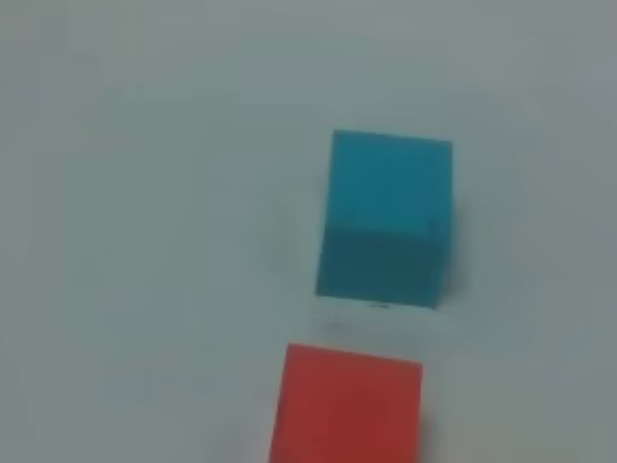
Q: Depth check: is the spot at pixel <112, 402> in front of the spot at pixel <186, 99> from the camera's point of view? Reply YES or NO.
A: YES
Q: Depth check: is the spot at pixel <107, 370> in front of the spot at pixel <270, 161> from the camera's point of view? Reply YES or NO.
A: YES
Q: Depth check: is the spot at pixel <265, 182> in front of the spot at pixel <566, 461> from the camera's point of view? Reply YES or NO.
A: NO
Q: Estimate, in the real 3D scene, the distance from the spot at pixel <270, 161> to the spot at pixel <112, 402>. Reply in plain English.
A: roughly 0.115 m
Q: Is the spot at pixel <434, 404> at less than 0.5 m from the camera? Reply YES or NO.
A: YES
Q: What is the distance between the spot at pixel <434, 404> and the spot at pixel <265, 182>, measured point to point? Reply in plain English.
A: Looks like 0.106 m.
